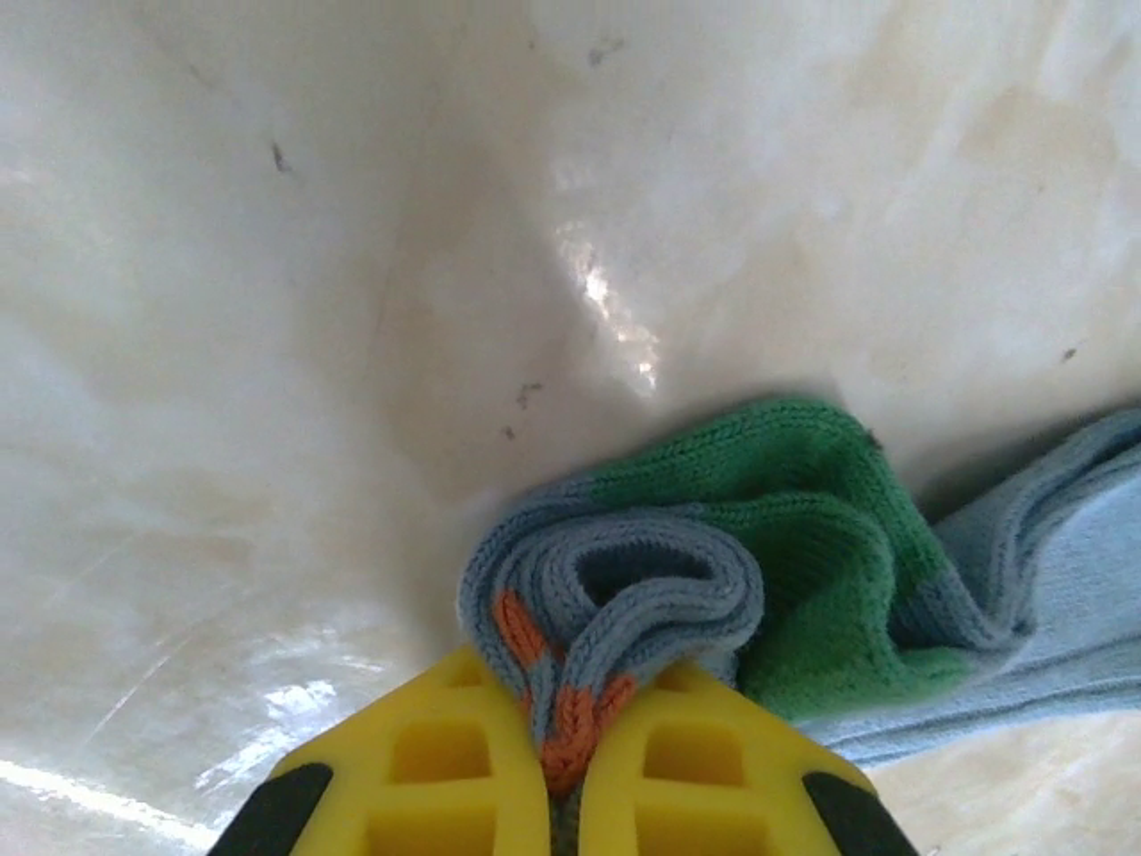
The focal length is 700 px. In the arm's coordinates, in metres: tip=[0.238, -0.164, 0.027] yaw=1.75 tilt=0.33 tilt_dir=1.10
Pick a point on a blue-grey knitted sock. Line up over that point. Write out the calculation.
Blue-grey knitted sock: pixel (1027, 619)
Going straight down, the gripper lands at: (537, 599)
Gap right in the picture: about 0.072 m
Gap up in the picture: about -0.003 m
Picture right, in the arm's axes = (cos(yaw), sin(yaw)) = (cos(1.75), sin(1.75)) = (-0.178, 0.984)
Picture up, in the arm's axes = (-sin(yaw), cos(yaw)) = (-0.984, -0.178)
Move = gap right * picture right + gap up * picture up = 0.072 * (-0.178, 0.984) + (-0.003) * (-0.984, -0.178) = (-0.010, 0.071) m
Goal = tip + move = (0.238, -0.164) + (-0.010, 0.071) = (0.228, -0.093) m
Distance to move = sqrt((-0.010)^2 + 0.071^2) = 0.072 m
Lined up to begin with (within 0.02 m)? 0.072 >= 0.02, so no
